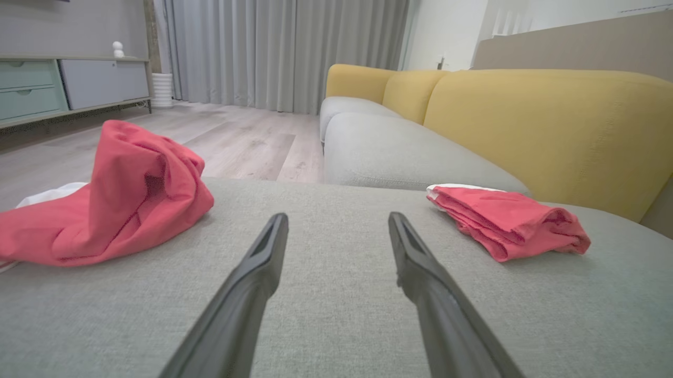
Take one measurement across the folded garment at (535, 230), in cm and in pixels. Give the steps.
Actual size ≈ 15.8 cm
Edges: (454, 219), (588, 238)
Apparent size = √((588 - 454)² + (238 - 219)²) = 135 px
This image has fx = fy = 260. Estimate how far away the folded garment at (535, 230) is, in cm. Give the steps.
Depth = focal length × actual size / apparent size = 260 × 15.8 / 135 = 30.4 cm
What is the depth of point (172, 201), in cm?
26.5
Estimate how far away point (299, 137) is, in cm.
232.9
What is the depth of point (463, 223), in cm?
33.0
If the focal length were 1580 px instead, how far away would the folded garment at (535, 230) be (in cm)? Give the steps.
Depth = focal length × actual size / apparent size = 1580 × 15.8 / 135 = 184.9 cm
